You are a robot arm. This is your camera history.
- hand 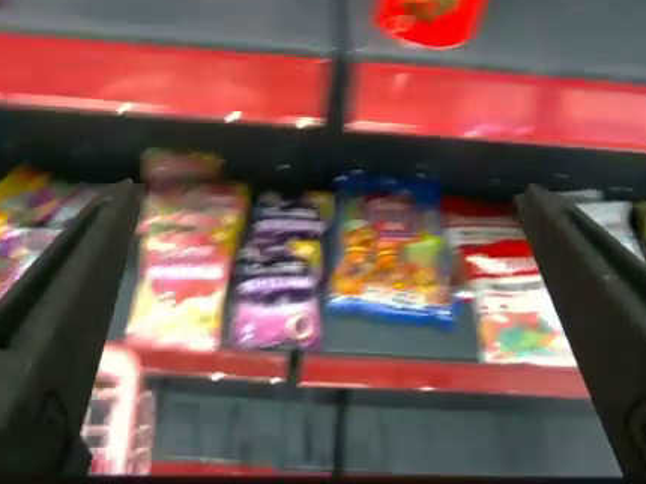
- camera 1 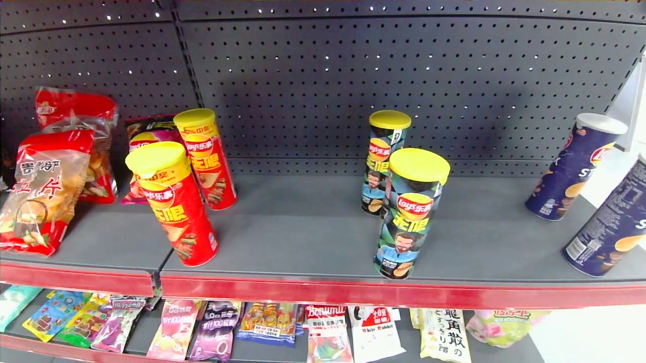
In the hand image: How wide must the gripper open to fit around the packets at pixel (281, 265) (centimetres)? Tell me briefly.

It measures about 11.8 centimetres.

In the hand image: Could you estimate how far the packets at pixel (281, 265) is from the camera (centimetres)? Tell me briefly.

The camera is 66.1 centimetres from the packets at pixel (281, 265).

